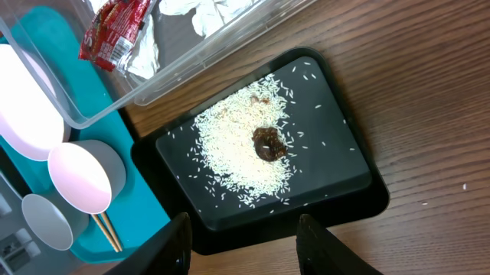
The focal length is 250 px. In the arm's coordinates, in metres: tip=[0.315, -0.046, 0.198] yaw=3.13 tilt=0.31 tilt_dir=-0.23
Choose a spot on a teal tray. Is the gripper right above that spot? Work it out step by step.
Teal tray: pixel (138, 217)
Where the gripper would land: (298, 106)
Offset right in the picture ≈ -0.255 m
Offset up in the picture ≈ -0.217 m
Picture right, in the arm's axes = (cos(yaw), sin(yaw)) = (cos(3.13), sin(3.13)) = (-1.000, 0.012)
Picture up, in the arm's axes = (-sin(yaw), cos(yaw)) = (-0.012, -1.000)
Move = offset right × picture right + offset up × picture up = -0.255 × (-1.000, 0.012) + (-0.217) × (-0.012, -1.000) = (0.258, 0.214) m
New position = tip + move = (0.315, -0.046) + (0.258, 0.214) = (0.573, 0.168) m
Length of the move = √(0.258² + 0.214²) = 0.335 m
Lined up (within 0.02 m)? 0.335 ≥ 0.02, so no
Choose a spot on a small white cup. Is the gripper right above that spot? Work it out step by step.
Small white cup: pixel (86, 164)
Where the gripper would land: (298, 106)
Offset right in the picture ≈ -0.317 m
Offset up in the picture ≈ -0.114 m
Picture right, in the arm's axes = (cos(yaw), sin(yaw)) = (cos(3.13), sin(3.13)) = (-1.000, 0.012)
Picture up, in the arm's axes = (-sin(yaw), cos(yaw)) = (-0.012, -1.000)
Move = offset right × picture right + offset up × picture up = -0.317 × (-1.000, 0.012) + (-0.114) × (-0.012, -1.000) = (0.318, 0.110) m
New position = tip + move = (0.315, -0.046) + (0.318, 0.110) = (0.633, 0.064) m
Length of the move = √(0.318² + 0.110²) = 0.336 m
Lined up (within 0.02 m)? 0.336 ≥ 0.02, so no
